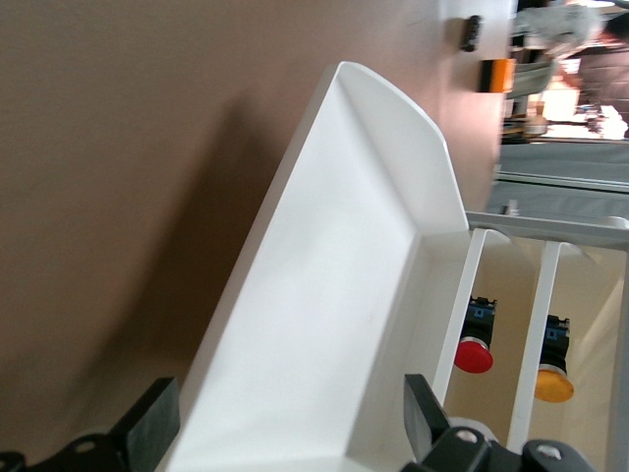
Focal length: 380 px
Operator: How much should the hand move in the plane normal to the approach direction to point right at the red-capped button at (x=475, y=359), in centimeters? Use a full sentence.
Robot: To center the red-capped button at (x=475, y=359) on the tool axis, the gripper moves 16 centimeters to the right and 6 centimeters down.
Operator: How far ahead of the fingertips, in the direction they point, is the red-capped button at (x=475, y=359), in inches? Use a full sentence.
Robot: The along-axis distance from the fingertips to the red-capped button at (x=475, y=359) works out to 7 inches.
